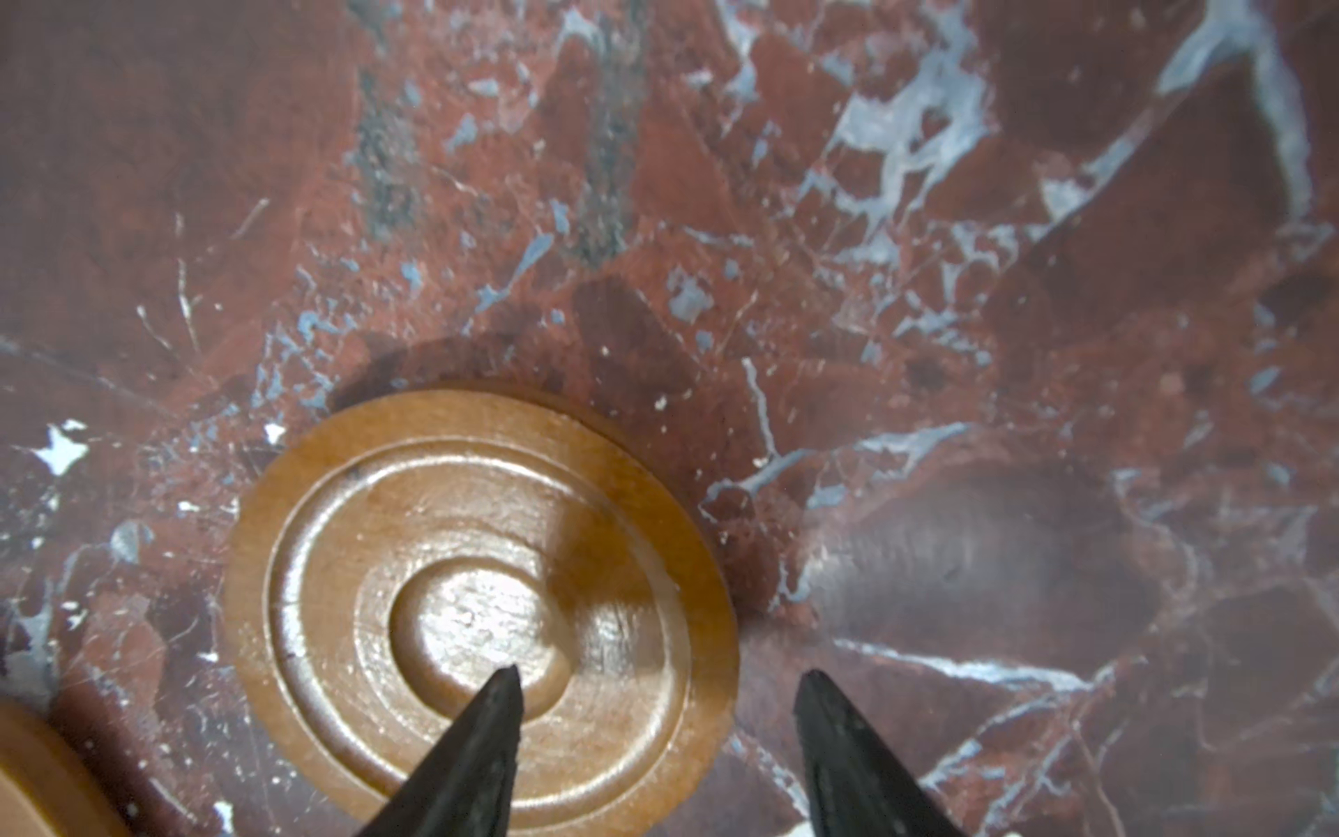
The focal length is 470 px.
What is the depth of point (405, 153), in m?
0.09
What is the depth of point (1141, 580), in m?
0.10
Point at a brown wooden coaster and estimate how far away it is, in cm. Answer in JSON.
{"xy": [453, 538], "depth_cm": 9.8}
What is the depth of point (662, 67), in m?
0.08
